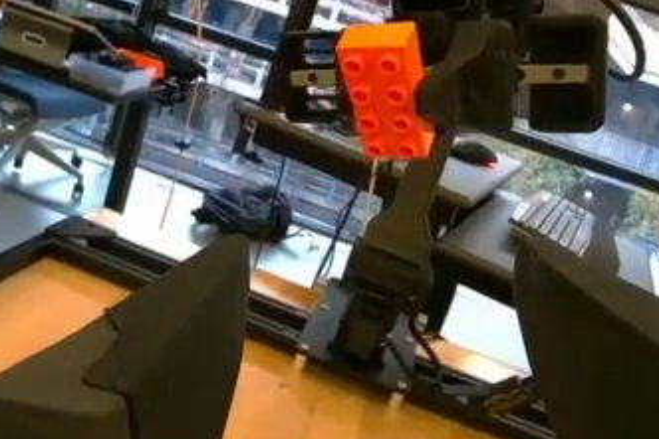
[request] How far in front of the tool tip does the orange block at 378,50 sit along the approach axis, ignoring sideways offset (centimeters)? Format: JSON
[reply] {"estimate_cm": 18.3}
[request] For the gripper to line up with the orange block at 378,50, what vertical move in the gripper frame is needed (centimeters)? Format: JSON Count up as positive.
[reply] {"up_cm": 0.3}
